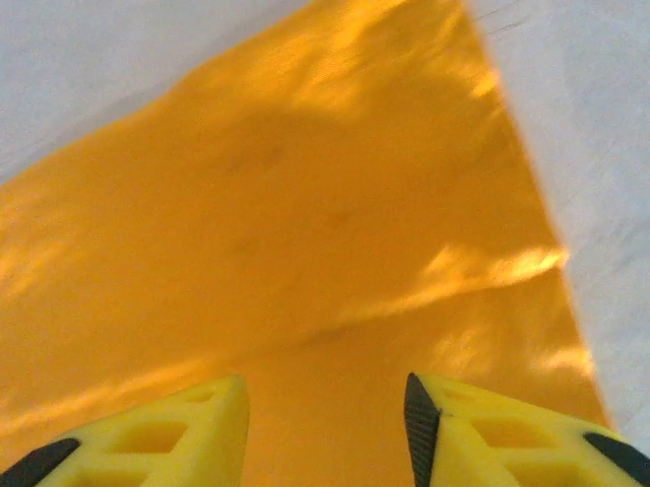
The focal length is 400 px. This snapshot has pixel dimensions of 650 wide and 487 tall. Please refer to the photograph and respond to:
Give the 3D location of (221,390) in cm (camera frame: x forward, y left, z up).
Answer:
(8.1, 2.0, -3.0)

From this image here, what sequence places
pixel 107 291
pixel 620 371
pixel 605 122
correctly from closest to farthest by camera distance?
1. pixel 605 122
2. pixel 620 371
3. pixel 107 291

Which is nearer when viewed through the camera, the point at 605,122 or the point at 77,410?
the point at 605,122

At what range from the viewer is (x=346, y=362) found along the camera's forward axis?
0.174 m

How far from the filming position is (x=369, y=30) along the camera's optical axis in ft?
0.452

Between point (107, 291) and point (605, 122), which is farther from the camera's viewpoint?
point (107, 291)

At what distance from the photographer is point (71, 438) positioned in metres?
0.063

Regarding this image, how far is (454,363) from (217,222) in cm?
11.5

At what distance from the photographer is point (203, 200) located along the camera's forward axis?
0.554 ft

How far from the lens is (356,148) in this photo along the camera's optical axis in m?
0.149

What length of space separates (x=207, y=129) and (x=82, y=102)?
59 millimetres

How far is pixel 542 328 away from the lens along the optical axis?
0.153 m

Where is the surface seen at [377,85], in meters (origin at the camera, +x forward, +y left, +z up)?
(0.142, -0.020, 0.057)

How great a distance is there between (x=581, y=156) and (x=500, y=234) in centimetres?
3.7

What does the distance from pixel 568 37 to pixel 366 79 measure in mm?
66

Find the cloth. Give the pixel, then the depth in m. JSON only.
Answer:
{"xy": [305, 202], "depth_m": 0.159}

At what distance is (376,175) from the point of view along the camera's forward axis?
150mm

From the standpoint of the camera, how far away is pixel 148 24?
0.156 meters
